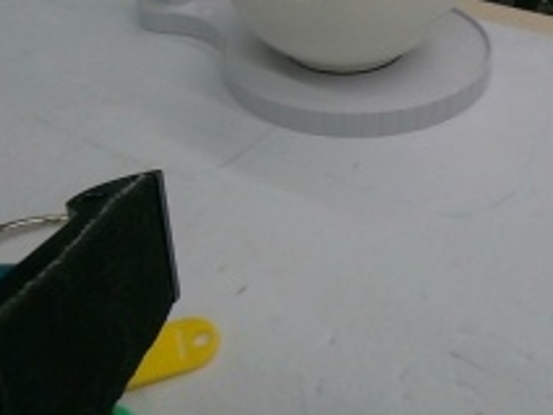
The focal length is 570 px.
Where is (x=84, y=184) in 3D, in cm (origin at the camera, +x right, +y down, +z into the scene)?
(-8.9, -1.2, 28.9)

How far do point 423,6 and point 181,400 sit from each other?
8.22 inches

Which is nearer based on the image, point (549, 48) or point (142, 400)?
point (142, 400)

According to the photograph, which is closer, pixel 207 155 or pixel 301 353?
pixel 301 353

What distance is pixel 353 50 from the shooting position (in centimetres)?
28.7

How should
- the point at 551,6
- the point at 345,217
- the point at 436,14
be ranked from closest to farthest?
the point at 345,217 → the point at 436,14 → the point at 551,6

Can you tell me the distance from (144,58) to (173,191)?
0.139 meters

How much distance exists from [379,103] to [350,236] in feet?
0.280

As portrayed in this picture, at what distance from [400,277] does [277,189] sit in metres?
0.077

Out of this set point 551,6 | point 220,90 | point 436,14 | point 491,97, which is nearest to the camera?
point 436,14

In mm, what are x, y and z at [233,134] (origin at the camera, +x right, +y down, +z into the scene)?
(-22, -39, 308)

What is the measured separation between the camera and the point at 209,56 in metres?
0.374

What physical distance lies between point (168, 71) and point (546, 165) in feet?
0.759

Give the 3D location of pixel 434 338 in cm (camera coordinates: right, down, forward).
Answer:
(5.7, 4.7, 20.1)

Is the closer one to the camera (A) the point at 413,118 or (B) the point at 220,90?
(A) the point at 413,118

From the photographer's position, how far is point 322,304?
21.9cm

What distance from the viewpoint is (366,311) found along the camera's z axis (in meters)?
0.213

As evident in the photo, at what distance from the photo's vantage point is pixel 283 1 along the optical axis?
10.63 inches

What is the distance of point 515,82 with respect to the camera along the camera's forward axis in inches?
12.63

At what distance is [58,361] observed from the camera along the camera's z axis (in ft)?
0.219

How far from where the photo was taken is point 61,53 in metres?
0.394

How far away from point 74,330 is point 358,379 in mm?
142

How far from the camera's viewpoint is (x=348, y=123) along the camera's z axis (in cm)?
29.1
